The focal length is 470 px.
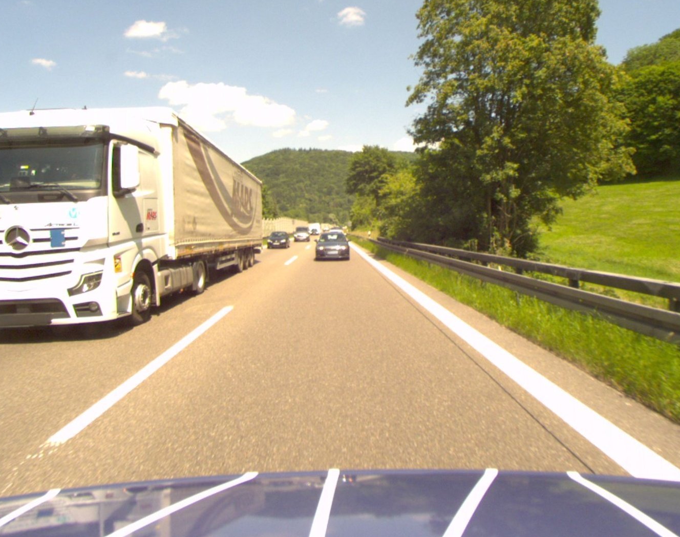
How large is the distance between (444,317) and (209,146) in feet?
25.1

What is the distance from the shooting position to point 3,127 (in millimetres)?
6808

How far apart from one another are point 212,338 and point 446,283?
602 cm

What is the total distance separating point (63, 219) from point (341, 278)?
9812mm

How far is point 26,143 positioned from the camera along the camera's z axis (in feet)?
22.0

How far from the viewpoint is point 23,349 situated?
7057 mm

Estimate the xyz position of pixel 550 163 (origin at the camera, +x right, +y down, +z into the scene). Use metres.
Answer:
(8.02, -4.05, 17.71)

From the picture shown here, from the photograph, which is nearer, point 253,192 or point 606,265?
point 253,192

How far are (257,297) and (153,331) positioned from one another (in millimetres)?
3883

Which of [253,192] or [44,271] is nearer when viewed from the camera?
[44,271]

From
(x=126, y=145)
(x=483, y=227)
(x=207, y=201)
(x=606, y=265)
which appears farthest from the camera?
(x=606, y=265)

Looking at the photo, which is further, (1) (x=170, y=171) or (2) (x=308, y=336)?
(1) (x=170, y=171)

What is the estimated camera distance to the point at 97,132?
6856 mm

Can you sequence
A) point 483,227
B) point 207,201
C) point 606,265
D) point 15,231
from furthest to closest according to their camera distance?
1. point 606,265
2. point 483,227
3. point 207,201
4. point 15,231

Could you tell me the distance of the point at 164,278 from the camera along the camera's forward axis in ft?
29.9

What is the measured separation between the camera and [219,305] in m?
10.6

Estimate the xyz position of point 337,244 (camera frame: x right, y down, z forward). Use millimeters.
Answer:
(-163, -1272, 23928)

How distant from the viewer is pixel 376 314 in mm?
8968

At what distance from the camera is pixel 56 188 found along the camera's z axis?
8560 mm

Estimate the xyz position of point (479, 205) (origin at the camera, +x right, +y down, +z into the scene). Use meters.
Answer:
(5.47, -2.53, 18.28)

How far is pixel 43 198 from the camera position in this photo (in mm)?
6535

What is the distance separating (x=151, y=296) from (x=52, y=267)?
2.18 meters

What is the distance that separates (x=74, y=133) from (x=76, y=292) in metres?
2.33
